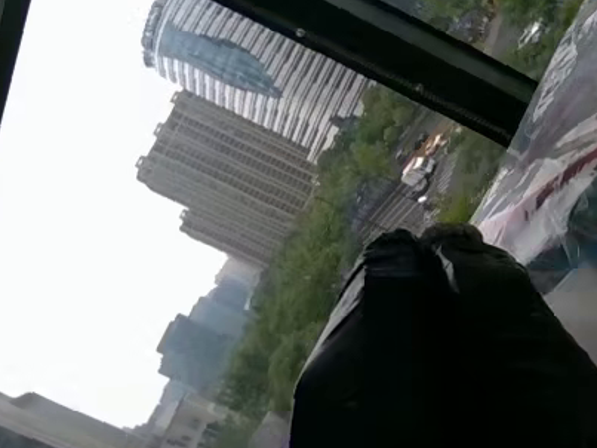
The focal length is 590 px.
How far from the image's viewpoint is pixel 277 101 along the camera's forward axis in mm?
1285

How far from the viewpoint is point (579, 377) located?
6.0cm

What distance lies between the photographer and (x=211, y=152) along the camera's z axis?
4.235ft

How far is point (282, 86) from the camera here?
1278 millimetres

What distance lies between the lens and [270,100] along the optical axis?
1.283m

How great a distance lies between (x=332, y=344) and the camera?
0.225 ft

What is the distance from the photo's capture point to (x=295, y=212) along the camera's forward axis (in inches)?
51.98

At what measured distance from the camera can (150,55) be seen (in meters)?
1.200
